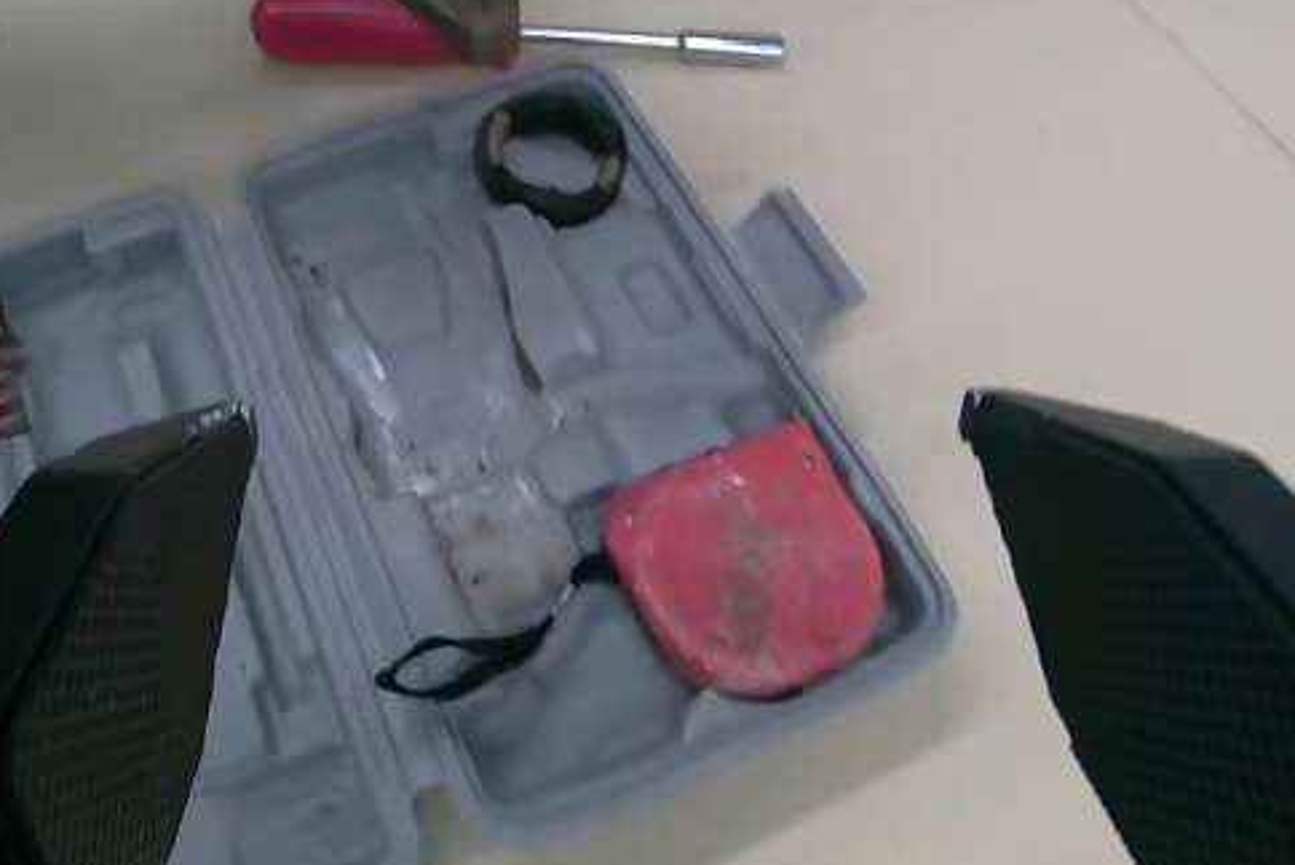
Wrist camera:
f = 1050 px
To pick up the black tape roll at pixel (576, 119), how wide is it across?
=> ~5 cm.
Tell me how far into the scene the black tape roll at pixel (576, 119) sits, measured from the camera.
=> ~32 cm.
